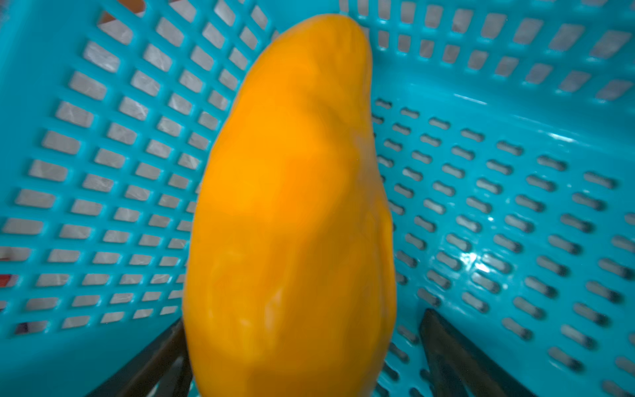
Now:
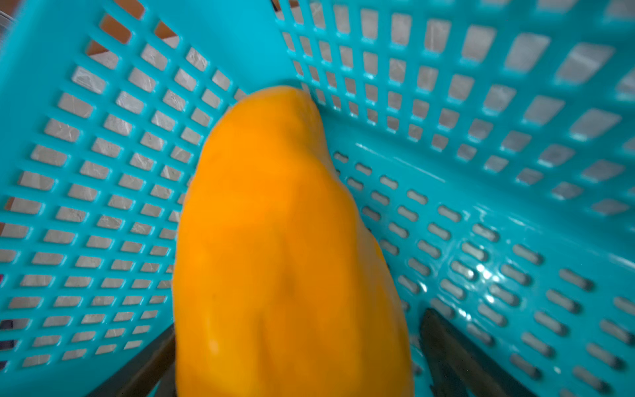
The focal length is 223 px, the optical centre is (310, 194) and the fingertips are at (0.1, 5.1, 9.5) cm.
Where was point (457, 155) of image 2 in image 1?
[522, 83]
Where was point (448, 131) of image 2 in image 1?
[522, 48]
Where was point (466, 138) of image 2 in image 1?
[544, 53]
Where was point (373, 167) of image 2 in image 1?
[419, 112]
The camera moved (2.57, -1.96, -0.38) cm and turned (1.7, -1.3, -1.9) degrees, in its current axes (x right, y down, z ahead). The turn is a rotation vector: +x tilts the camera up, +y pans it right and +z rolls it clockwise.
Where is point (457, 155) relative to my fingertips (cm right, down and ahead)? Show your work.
Same point in image 1: (522, 83)
Lens distortion: small
Corrected for the turn = (522, 83) rotated by (-1.7, 1.3, 1.9) degrees = (532, 96)
Disparity in x = 532 − 457 = 75 px
Pixels from centre = 532 − 310 = 222 px
Depth = (focal length × move right − pixels from centre × move ahead) ÷ disparity = (223 × 2.57 − 222 × (-0.38)) ÷ 75 = (573.11 − (-84.36)) ÷ 75 = 657.47 ÷ 75 = 8.8 cm
Right of the camera = (x − centre x) × depth ÷ focal length = (457 − 310) × 8.8 ÷ 223 = 5.8 cm
Down from the camera = (y − centre y) × depth ÷ focal length = (155 − 194) × 8.8 ÷ 223 = -1.5 cm
From the fingertips = (right, down, depth) − fingertips = (5.8, -1.5, 8.8) − (0.1, 5.1, 9.5) = (5.7, -6.6, -0.7) cm
If I closed now, would that point be between the fingertips? no
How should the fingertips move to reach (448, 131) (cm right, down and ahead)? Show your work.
Same point in image 1: (522, 48)
Lens distortion: small
Corrected for the turn = (522, 48) rotated by (-1.7, 1.3, 1.9) degrees = (532, 61)
Disparity in x = 532 − 448 = 84 px
Pixels from centre = 532 − 310 = 222 px
Depth = (focal length × move right − pixels from centre × move ahead) ÷ disparity = (223 × 2.57 − 222 × (-0.38)) ÷ 84 = (573.11 − (-84.36)) ÷ 84 = 657.47 ÷ 84 = 7.8 cm
Right of the camera = (x − centre x) × depth ÷ focal length = (448 − 310) × 7.8 ÷ 223 = 4.8 cm
Down from the camera = (y − centre y) × depth ÷ focal length = (131 − 194) × 7.8 ÷ 223 = -2.2 cm
From the fingertips = (right, down, depth) − fingertips = (4.8, -2.2, 7.8) − (0.1, 5.1, 9.5) = (4.7, -7.3, -1.7) cm
If I closed now, would that point be between the fingertips? no
